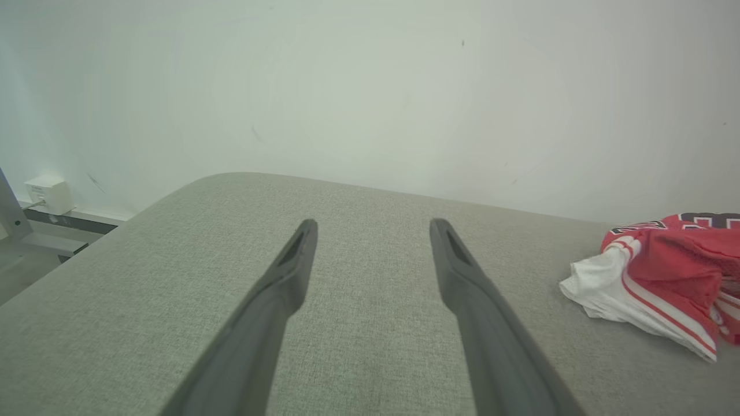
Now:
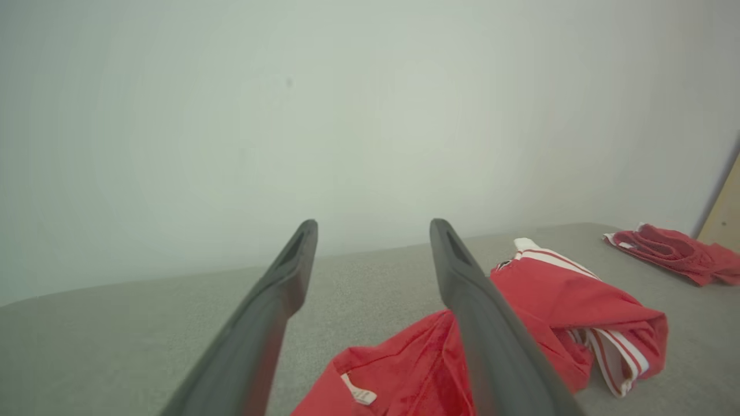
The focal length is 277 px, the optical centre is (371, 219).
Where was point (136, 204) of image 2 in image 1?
[318, 129]
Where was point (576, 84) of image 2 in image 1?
out of view
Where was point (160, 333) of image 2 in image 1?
[349, 211]
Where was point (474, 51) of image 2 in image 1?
[657, 35]
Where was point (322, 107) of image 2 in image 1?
[485, 71]
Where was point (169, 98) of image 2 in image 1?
[365, 47]
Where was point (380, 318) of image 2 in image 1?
[515, 247]
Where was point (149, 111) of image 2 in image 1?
[348, 56]
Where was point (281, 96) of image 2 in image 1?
[453, 56]
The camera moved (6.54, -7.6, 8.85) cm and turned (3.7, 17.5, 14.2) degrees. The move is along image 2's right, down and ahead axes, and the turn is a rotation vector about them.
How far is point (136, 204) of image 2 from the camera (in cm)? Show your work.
Same point in image 1: (318, 129)
Lens distortion: too large to triangulate
Depth by eye ~ 44.3 cm
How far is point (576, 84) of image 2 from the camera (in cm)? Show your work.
Same point in image 1: out of view, so can't triangulate
Depth by eye ~ 62.1 cm
